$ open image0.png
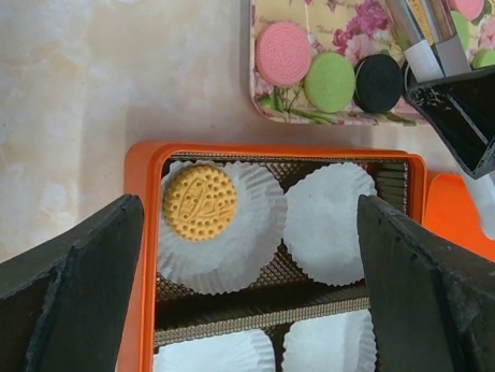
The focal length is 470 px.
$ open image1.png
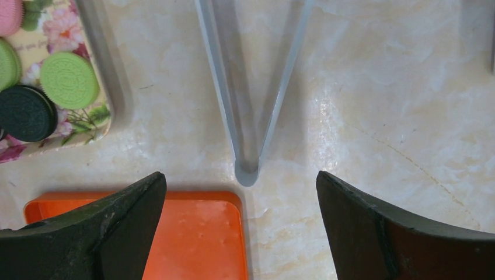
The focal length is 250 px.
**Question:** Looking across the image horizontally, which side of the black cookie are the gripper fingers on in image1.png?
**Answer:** Right.

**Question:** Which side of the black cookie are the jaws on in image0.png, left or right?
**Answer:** Left.

